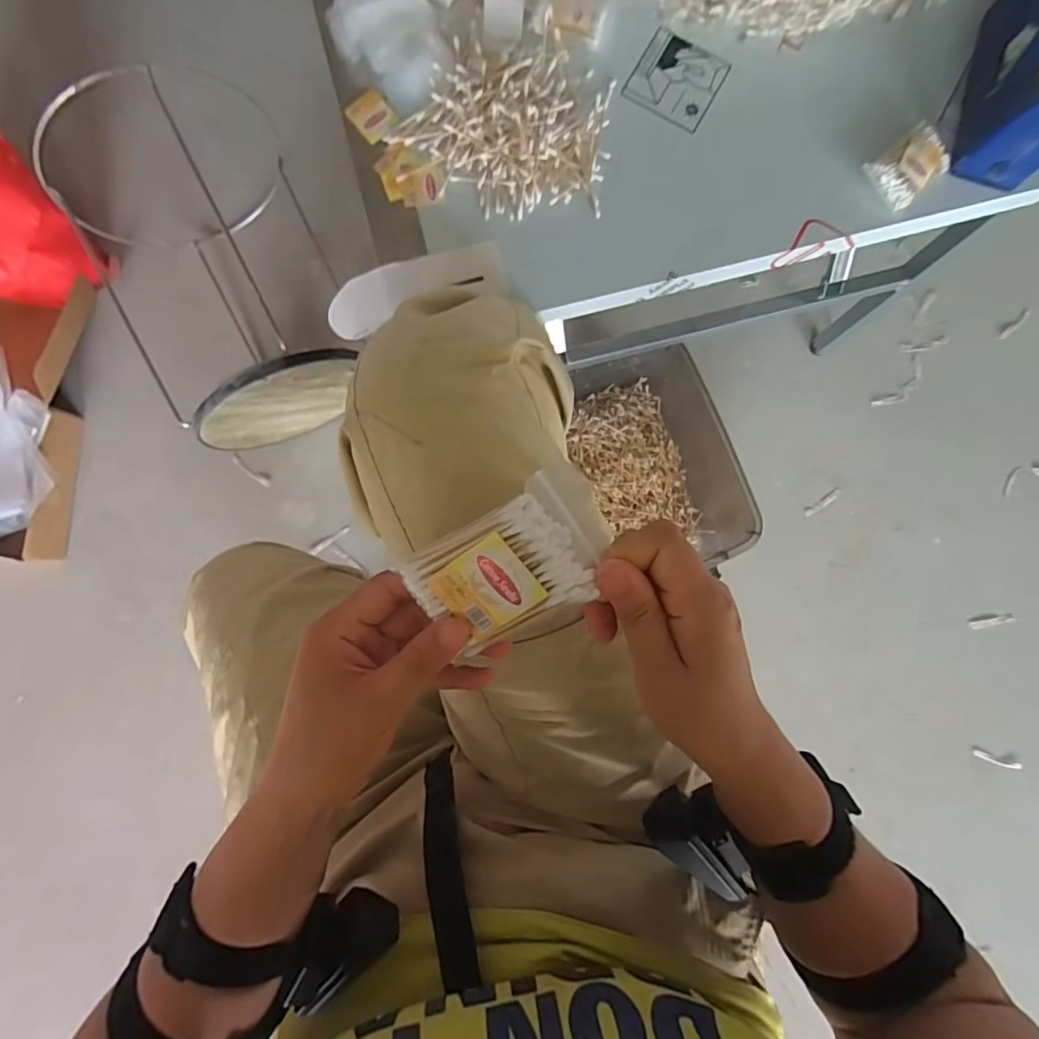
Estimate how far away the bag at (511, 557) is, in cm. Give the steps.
Edges: (433, 620), (578, 522)
Real size ~ 8.3 cm
Apparent size = sqrt((578 - 433)**2 + (620 - 522)**2) = 175 px
Focal length ~ 530 px
Depth = focal length * real size / apparent size = 530 * 8.3 / 175 = 25.1 cm
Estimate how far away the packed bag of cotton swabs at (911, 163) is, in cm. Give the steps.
Edges: (877, 192), (944, 144)
Real size ~ 8.5 cm
Apparent size = sqrt((944 - 877)**2 + (192 - 144)**2) = 82 px
Depth = focal length * real size / apparent size = 530 * 8.5 / 82 = 54.9 cm
